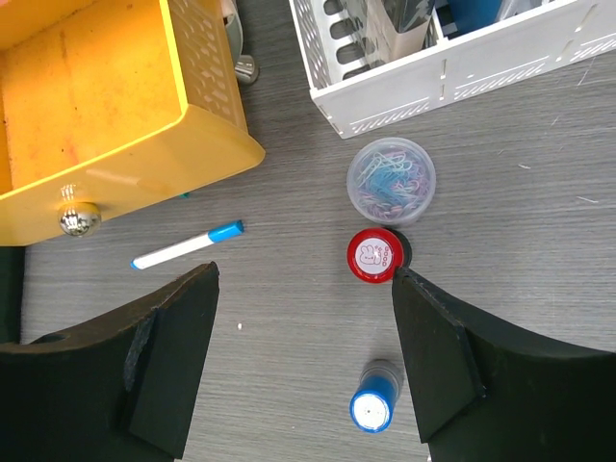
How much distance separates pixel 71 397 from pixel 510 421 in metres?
0.073

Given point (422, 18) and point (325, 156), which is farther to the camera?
point (325, 156)

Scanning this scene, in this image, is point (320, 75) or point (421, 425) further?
point (320, 75)

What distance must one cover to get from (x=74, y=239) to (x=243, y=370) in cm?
23.7

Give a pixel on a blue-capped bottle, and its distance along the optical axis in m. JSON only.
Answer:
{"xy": [372, 409], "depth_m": 0.238}

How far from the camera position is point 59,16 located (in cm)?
28.6

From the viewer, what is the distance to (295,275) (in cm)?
32.6

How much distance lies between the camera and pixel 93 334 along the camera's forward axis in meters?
0.078

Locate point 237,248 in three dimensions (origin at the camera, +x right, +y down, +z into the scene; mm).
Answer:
(-66, 17, 344)

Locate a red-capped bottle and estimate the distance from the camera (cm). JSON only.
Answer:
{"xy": [372, 255], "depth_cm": 23.4}

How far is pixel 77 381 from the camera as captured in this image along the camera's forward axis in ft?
0.202

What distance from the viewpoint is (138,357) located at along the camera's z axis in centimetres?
8.3

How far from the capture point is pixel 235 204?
0.348m

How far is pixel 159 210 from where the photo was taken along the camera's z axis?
0.372 meters

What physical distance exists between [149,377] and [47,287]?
1.347 ft

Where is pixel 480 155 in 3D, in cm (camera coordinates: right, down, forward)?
(13.1, -5.8, 28.7)

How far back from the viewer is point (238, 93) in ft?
0.768

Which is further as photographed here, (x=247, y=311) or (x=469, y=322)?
(x=247, y=311)
